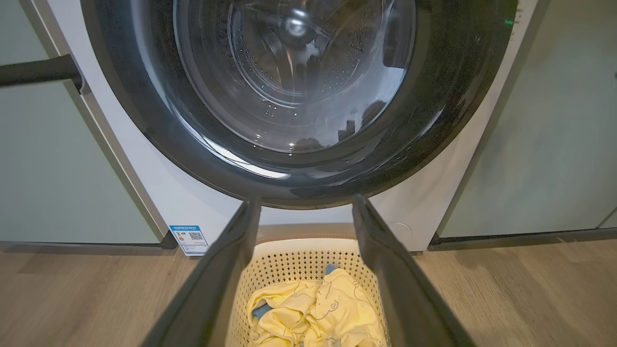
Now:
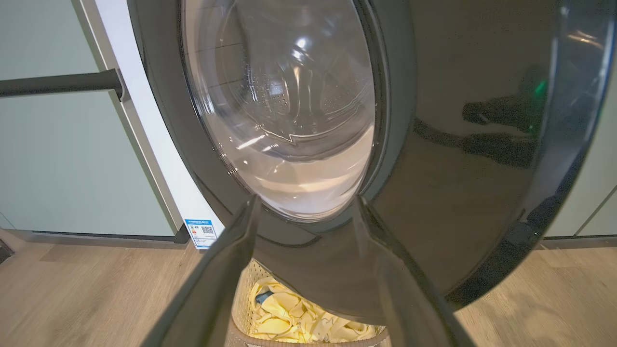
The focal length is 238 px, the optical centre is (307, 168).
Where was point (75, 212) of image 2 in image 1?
[48, 221]
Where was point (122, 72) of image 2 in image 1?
[76, 59]
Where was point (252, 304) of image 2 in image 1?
[249, 319]
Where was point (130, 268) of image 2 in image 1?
[115, 279]
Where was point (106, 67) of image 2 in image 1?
[58, 53]
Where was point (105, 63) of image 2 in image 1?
[56, 48]
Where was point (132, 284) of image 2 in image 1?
[116, 297]
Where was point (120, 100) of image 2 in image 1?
[80, 92]
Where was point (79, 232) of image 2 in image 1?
[56, 241]
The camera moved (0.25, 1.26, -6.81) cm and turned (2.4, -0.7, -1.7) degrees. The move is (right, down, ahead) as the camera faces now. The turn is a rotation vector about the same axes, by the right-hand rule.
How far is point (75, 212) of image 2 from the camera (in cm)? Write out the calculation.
Same point in image 1: (48, 221)
Lens distortion: too large to triangulate
Depth ≈ 57.6 cm
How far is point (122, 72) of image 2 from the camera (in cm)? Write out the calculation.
Same point in image 1: (76, 59)
Lens distortion: too large to triangulate
Depth ≈ 37.6 cm
